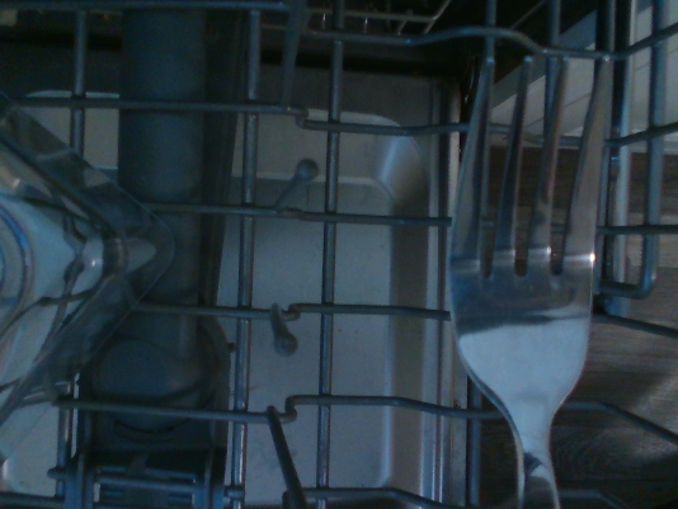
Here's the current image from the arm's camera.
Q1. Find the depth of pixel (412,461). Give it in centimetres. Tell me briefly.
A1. In this image, the depth of pixel (412,461) is roughly 63.5 cm.

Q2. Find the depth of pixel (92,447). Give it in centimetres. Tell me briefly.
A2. In this image, the depth of pixel (92,447) is roughly 25.9 cm.

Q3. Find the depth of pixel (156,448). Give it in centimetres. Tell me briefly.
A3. In this image, the depth of pixel (156,448) is roughly 26.0 cm.

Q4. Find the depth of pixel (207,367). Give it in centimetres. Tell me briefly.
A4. In this image, the depth of pixel (207,367) is roughly 26.5 cm.

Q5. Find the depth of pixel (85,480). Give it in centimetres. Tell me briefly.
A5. In this image, the depth of pixel (85,480) is roughly 25.0 cm.

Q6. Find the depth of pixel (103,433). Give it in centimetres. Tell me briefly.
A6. In this image, the depth of pixel (103,433) is roughly 25.9 cm.

